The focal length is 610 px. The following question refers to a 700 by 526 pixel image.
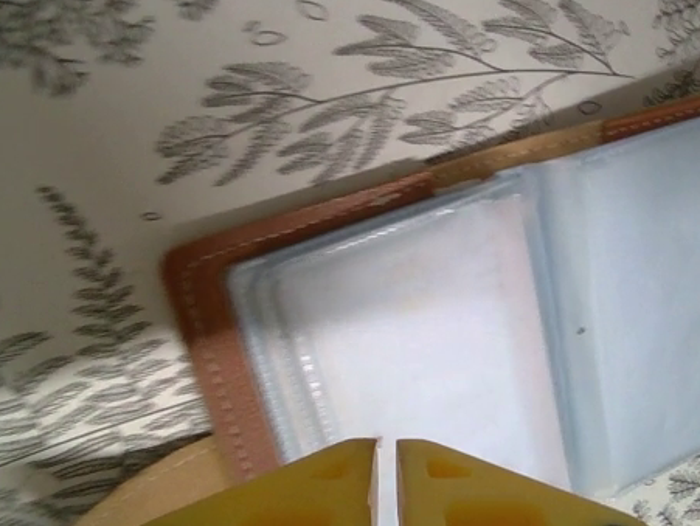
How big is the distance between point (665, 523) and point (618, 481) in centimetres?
5.1

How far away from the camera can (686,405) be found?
158 mm

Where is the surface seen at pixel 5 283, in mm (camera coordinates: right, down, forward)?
(-60, 3, 108)

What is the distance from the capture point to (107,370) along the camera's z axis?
0.12 metres

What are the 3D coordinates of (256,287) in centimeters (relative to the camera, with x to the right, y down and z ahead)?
(-1.8, 0.5, 11.8)

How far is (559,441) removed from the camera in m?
0.15

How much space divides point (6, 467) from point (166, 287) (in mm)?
45

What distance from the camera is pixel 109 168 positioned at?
4.29 inches

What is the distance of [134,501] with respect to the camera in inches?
4.92

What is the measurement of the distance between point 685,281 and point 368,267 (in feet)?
0.27

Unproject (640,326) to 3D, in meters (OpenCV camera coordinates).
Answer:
(0.072, 0.016, 0.146)

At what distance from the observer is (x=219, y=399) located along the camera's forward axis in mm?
124

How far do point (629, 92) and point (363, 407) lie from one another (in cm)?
9.9

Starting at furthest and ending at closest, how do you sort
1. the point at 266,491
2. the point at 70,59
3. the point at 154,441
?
the point at 154,441 → the point at 70,59 → the point at 266,491

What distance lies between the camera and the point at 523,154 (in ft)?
0.44

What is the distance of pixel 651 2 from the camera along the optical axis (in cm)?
13.9

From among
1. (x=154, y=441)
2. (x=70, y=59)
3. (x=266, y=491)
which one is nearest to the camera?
(x=266, y=491)

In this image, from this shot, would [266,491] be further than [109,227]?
No

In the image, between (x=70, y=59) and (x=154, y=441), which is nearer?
(x=70, y=59)

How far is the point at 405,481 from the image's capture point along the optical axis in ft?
0.25

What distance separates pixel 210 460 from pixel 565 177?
96mm

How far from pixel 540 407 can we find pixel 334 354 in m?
0.05
